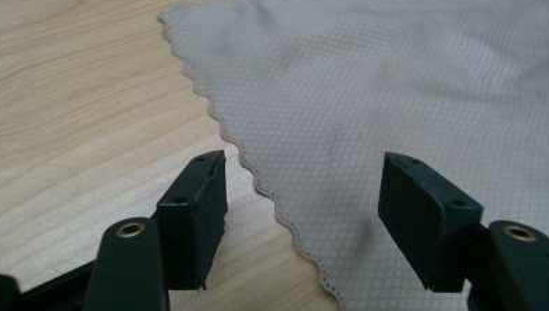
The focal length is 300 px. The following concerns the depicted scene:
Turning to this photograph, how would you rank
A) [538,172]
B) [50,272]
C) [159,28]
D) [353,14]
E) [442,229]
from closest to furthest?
1. [442,229]
2. [50,272]
3. [538,172]
4. [159,28]
5. [353,14]

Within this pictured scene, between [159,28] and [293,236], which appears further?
[159,28]

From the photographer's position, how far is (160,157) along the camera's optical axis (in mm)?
122

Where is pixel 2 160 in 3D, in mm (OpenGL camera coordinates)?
(-105, -2, -115)

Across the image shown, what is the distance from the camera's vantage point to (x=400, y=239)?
80 millimetres

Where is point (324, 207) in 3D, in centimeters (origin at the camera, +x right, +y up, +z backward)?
(1.9, -2.0, -11.8)

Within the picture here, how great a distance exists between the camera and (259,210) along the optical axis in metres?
0.115

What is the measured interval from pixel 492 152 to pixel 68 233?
0.177 m

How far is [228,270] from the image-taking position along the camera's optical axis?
0.339 ft

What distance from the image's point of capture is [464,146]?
138 millimetres

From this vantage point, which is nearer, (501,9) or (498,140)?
(498,140)

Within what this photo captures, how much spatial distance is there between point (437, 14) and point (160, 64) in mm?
168

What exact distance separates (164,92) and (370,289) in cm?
11.8

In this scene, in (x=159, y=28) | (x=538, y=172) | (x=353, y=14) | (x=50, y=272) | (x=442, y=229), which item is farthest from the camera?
(x=353, y=14)

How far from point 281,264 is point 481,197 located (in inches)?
3.53

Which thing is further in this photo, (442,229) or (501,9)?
(501,9)

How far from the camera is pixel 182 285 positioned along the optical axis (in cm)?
6.8

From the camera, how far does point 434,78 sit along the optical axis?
0.158 meters

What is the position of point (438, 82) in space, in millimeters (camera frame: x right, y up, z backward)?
(85, 38, -157)

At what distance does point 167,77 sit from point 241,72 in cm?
3.5

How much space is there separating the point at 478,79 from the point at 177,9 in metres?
0.169

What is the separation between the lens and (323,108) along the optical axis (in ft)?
0.467

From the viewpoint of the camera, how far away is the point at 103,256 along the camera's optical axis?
5.7 centimetres
